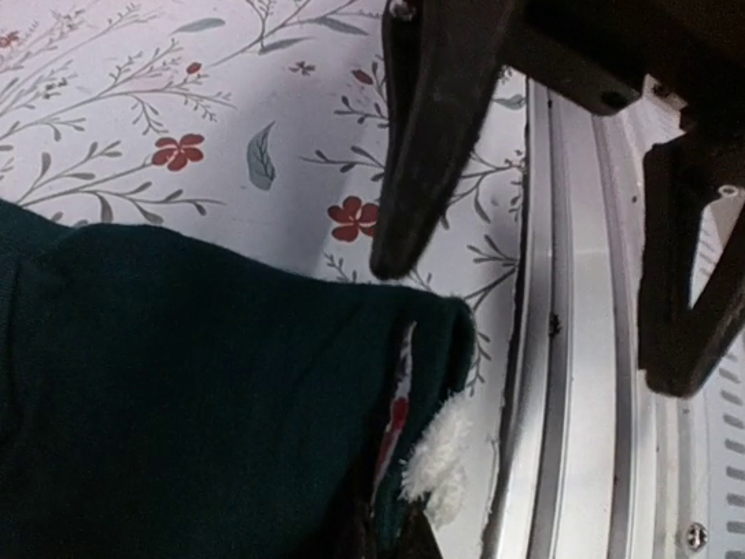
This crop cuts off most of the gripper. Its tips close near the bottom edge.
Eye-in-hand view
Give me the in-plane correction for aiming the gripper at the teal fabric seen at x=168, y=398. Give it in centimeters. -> left 4.8, up 2.7
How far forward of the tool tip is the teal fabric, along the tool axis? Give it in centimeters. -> 1.1
